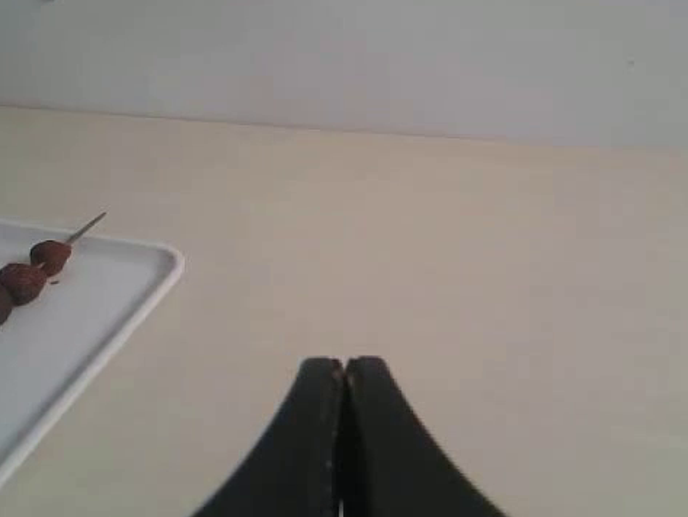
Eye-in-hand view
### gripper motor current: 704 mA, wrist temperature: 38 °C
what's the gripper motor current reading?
704 mA

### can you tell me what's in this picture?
a dark gripper points out over a mostly bare beige table, with a pale tray at the left edge holding some reddish-brown round things on a skewer.

### Between the dates at (18, 284) and the tray at (98, 328), what's the distance, in meters?
0.062 meters

### I'd like to know which is nearer the camera: the dates at (18, 284) or the point at (649, 210).
the dates at (18, 284)

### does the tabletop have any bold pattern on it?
no, it looks plain and beige with no bold pattern.

### Which of the two, the point at (480, 92) or the tray at (98, 328), is further from the camera?
the point at (480, 92)

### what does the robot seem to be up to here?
probably handling skewered food

### distance from the point at (437, 220) to the point at (249, 248), in meters?
0.146 meters

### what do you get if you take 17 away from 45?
28

